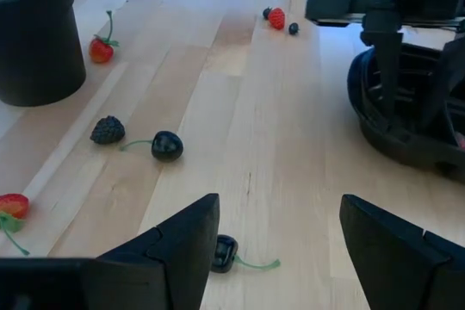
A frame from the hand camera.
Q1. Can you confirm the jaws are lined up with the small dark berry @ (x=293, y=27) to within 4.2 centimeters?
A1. no

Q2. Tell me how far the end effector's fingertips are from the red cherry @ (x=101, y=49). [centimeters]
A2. Something like 29.2 centimeters.

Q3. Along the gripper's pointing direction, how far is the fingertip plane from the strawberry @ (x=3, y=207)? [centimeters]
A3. Approximately 6.2 centimeters.

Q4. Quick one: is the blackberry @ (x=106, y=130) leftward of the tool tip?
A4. yes

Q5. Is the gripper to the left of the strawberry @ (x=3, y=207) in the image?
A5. no

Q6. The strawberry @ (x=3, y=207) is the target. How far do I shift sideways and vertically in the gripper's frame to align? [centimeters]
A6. Aligning the claw with the strawberry @ (x=3, y=207) in gripper coordinates takes 17.6 centimeters to the left and 3.7 centimeters down.

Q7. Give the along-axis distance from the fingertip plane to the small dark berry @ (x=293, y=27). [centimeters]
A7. The small dark berry @ (x=293, y=27) is 32.5 centimeters ahead.

